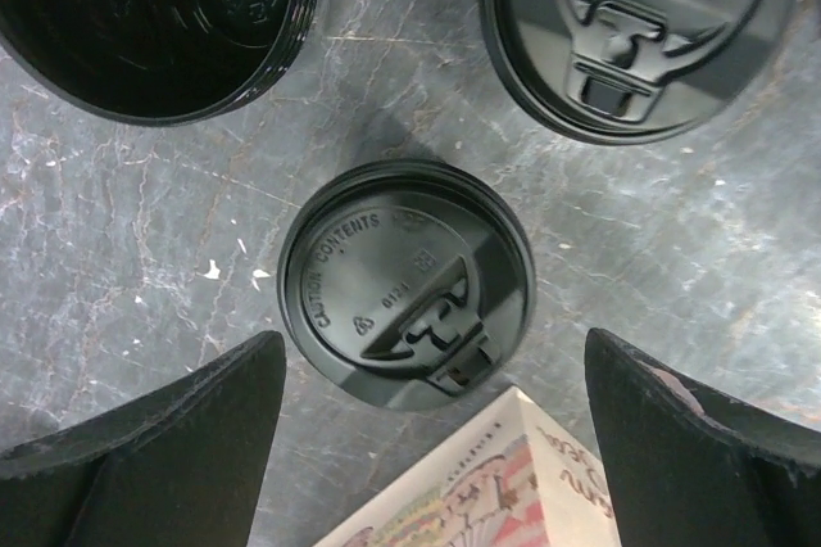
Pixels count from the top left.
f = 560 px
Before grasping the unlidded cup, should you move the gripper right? No
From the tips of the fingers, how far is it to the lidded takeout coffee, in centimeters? 3.7
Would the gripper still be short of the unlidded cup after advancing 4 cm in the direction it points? Yes
